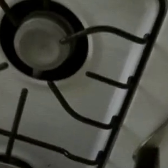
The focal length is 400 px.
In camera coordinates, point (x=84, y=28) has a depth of 47.7 cm.
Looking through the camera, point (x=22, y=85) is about 51.3 cm away.
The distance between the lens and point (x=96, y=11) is 46.6 cm.
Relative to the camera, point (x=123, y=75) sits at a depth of 48.9 cm.
